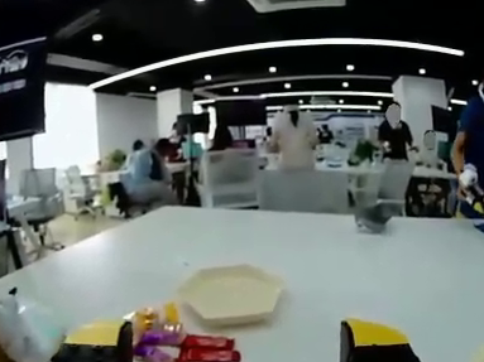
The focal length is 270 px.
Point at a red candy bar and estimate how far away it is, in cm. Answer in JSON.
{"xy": [215, 342], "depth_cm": 38.1}
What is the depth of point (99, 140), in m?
4.96
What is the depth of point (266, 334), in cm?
41.1
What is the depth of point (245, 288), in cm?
55.9
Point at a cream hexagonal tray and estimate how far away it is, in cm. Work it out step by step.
Pixel: (240, 294)
Edge pixels: (181, 299), (281, 291)
Apparent size = √((281 − 181)² + (299 − 291)²) = 100 px
True size ≈ 20.2 cm
Depth = focal length × true size ÷ apparent size = 270 × 20.2 ÷ 100 = 54.5 cm
